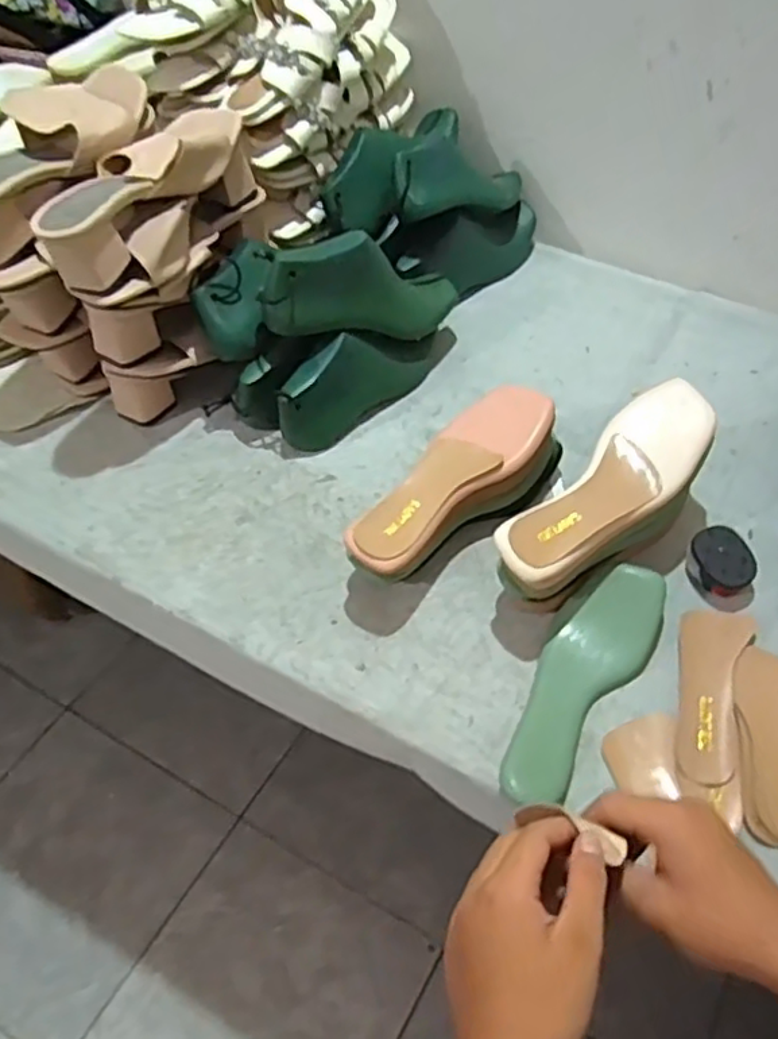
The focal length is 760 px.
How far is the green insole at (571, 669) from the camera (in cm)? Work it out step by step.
Edges: (641, 568), (517, 805)
True span ≈ 22.2 cm
Span in the image = sqrt((641 - 517)^2 + (805 - 568)^2) = 267 px
Distance from the camera = focal length * true span / span in the image = 760 * 22.2 / 267 = 63.2 cm
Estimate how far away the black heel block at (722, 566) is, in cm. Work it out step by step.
Edges: (722, 525), (722, 598)
True span ≈ 6.7 cm
Span in the image = 598 - 525 = 73 px
Distance from the camera = focal length * true span / span in the image = 760 * 6.7 / 73 = 69.8 cm
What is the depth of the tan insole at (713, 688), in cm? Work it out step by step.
Edges: (720, 611), (695, 784)
True span ≈ 14.6 cm
Span in the image = sqrt((720 - 695)^2 + (784 - 611)^2) = 175 px
Distance from the camera = focal length * true span / span in the image = 760 * 14.6 / 175 = 63.4 cm
